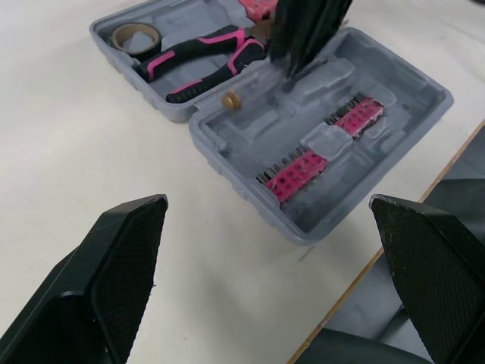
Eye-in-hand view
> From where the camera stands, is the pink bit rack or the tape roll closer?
The pink bit rack is closer to the camera.
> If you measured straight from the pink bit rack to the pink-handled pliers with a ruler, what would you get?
The distance is about 136 millimeters.
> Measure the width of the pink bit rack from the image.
roughly 19 millimeters
